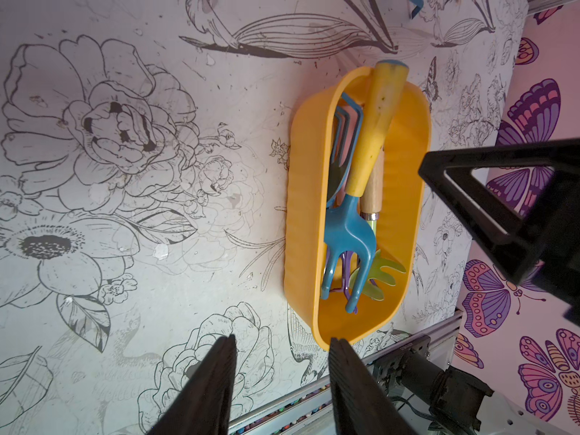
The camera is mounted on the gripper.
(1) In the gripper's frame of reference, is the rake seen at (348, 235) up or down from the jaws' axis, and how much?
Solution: You'd move 3.3 centimetres down.
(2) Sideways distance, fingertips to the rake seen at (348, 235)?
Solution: Probably 6.1 centimetres right.
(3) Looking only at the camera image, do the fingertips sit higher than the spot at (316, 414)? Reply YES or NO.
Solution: YES.
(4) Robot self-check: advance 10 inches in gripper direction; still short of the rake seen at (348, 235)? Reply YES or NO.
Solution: NO
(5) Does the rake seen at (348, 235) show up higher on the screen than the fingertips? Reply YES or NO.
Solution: YES.
